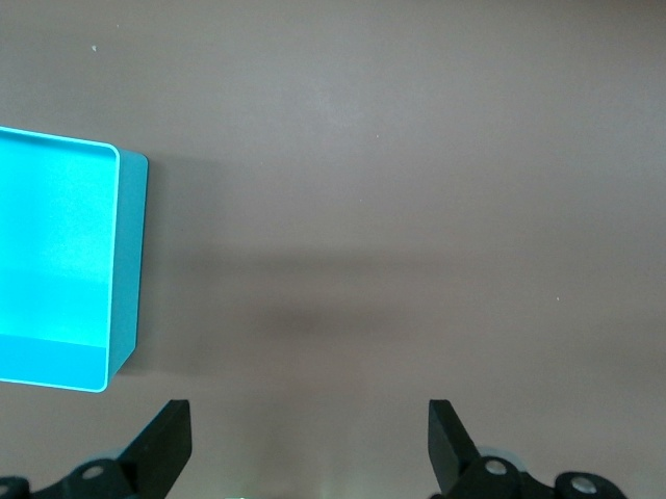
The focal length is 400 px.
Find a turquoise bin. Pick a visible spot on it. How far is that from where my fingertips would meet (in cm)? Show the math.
Where the fingertips would meet: at (310, 406), depth ≈ 16.4 cm
Turquoise bin: at (73, 192), depth ≈ 57.0 cm
Forward = object depth - fingertip depth = 57.0 - 16.4 = 40.6 cm
Right of the fingertips ≈ -36.5 cm
Down from the fingertips ≈ -15.0 cm
Distance = √(forward² + right² + down²) = √(40.6² + (-36.5)² + (-15.0)²) = 56.6 cm
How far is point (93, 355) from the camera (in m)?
0.599
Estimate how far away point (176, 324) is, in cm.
61.6
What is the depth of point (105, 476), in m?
0.102
